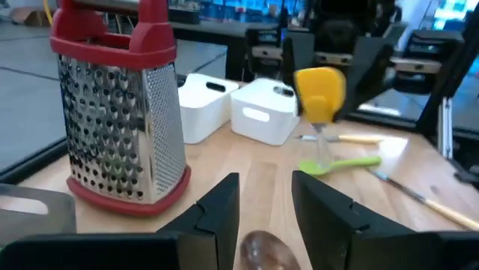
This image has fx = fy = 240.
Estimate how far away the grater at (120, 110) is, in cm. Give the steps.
Real size ≈ 20.2 cm
Edge pixels: (111, 33), (133, 214)
Apparent size = √((133 − 111)² + (214 − 33)²) = 182 px
Distance = focal length × real size / apparent size = 240 × 20.2 / 182 = 26.6 cm
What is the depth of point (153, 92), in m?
0.239
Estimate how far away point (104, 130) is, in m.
0.255
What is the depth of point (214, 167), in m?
0.418
